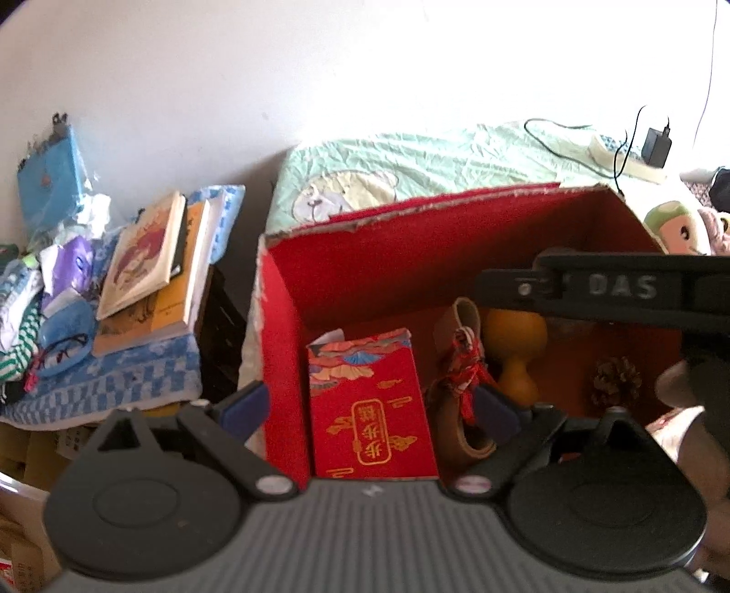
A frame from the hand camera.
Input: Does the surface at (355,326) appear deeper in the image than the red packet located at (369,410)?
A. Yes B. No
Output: A
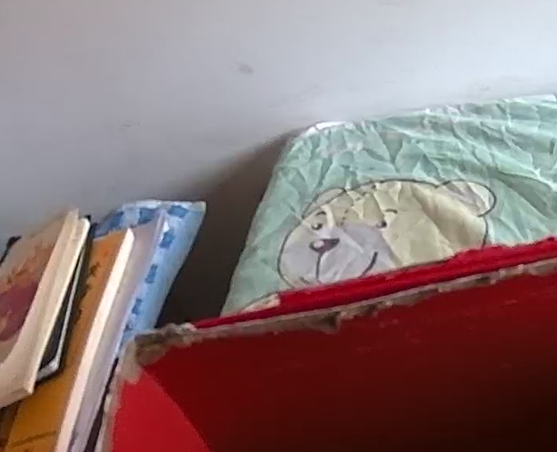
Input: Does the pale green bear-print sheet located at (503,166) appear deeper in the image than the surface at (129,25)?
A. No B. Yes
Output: A
